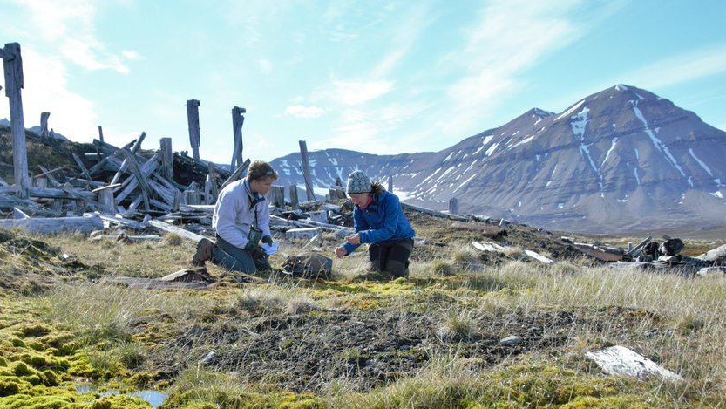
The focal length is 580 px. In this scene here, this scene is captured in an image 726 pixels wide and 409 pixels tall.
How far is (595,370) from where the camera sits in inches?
147

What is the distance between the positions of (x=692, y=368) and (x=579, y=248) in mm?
12758

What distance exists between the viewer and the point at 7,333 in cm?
484

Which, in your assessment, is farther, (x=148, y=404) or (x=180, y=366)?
(x=180, y=366)

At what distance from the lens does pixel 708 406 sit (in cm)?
297

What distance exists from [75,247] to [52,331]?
6395 millimetres

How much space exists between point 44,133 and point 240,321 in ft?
75.8

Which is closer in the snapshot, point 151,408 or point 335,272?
point 151,408

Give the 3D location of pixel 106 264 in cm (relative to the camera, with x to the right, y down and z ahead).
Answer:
(-384, 92, 904)

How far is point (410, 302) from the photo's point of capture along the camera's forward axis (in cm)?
611

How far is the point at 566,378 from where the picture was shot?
357 cm

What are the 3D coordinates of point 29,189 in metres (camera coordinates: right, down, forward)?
(-8.52, -0.34, 15.63)

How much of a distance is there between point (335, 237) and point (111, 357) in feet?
36.2

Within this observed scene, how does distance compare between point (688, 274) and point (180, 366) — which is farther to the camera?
point (688, 274)

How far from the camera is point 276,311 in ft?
18.9

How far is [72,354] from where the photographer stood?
4.56 metres

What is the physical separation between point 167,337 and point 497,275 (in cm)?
464

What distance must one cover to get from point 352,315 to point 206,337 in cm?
136

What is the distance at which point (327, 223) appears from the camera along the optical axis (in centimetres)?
1800

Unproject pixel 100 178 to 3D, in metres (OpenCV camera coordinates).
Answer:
(-9.20, -0.88, 21.36)

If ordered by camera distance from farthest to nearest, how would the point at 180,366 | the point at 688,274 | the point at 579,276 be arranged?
the point at 688,274 > the point at 579,276 > the point at 180,366

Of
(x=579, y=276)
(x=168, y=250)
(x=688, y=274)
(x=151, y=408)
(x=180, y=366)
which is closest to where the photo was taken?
(x=151, y=408)

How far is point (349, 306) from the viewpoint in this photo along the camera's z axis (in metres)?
6.03
